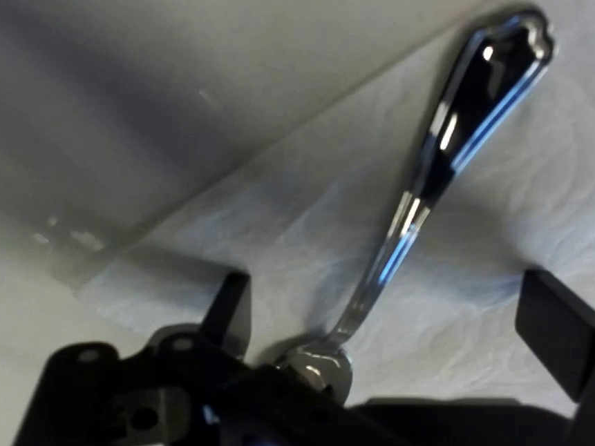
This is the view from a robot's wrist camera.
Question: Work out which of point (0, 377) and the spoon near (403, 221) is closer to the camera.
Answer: The spoon near (403, 221).

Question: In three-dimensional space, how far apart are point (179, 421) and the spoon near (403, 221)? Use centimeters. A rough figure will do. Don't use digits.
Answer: Seven centimetres.

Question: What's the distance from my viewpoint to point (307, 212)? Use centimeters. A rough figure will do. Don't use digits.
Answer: Fourteen centimetres.

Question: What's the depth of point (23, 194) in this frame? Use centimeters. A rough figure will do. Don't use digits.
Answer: Thirteen centimetres.

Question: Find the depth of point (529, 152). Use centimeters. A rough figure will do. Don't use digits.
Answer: Thirteen centimetres.

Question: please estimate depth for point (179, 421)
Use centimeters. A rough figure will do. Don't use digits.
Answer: Eleven centimetres.

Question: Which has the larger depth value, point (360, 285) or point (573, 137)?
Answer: Point (360, 285).

